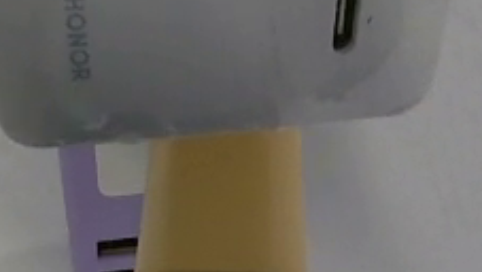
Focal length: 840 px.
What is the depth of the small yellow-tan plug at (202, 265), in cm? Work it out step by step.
Actual size: about 2.6 cm
Endpoints: (139, 265), (306, 265)
Apparent size = 306 - 139 = 167 px
Depth = focal length * actual size / apparent size = 840 * 2.6 / 167 = 13.1 cm
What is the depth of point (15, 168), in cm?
20.3
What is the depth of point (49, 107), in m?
0.09
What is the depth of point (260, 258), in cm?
12.7
